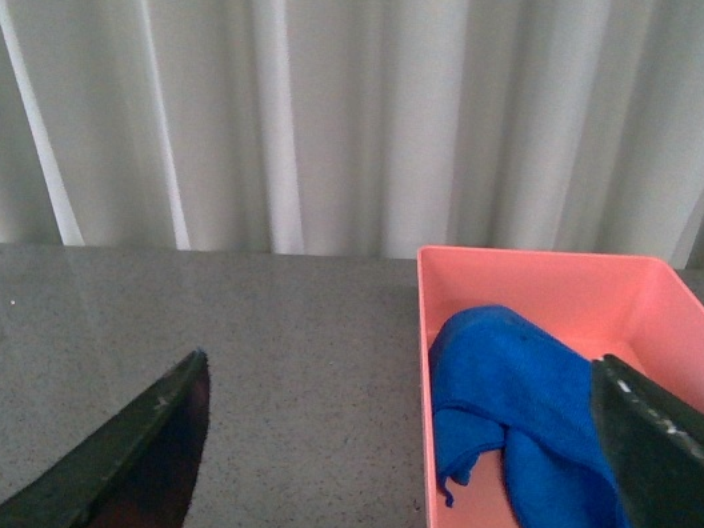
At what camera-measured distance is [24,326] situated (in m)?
0.60

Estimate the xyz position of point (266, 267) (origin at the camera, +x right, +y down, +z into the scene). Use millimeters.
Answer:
(-117, 4, 725)

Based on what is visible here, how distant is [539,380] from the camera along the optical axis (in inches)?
16.61

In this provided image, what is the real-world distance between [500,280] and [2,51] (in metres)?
0.67

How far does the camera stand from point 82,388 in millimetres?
516

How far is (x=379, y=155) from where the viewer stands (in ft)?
2.28

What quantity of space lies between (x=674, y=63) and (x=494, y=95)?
0.20 metres

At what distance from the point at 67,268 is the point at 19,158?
0.18m

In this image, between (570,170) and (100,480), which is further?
(570,170)

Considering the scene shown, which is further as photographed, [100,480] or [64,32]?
[64,32]

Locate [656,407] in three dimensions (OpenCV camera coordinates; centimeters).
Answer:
(4.8, 2.2, 8.3)

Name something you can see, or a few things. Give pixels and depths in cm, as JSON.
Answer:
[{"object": "bin", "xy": [547, 275], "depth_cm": 56.2}]

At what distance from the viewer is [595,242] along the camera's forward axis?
74.5 centimetres

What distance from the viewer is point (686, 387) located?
0.48 m

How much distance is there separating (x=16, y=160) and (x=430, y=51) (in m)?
0.59

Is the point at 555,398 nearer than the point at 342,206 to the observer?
Yes

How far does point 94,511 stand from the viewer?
65 mm

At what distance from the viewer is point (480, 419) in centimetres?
43.7
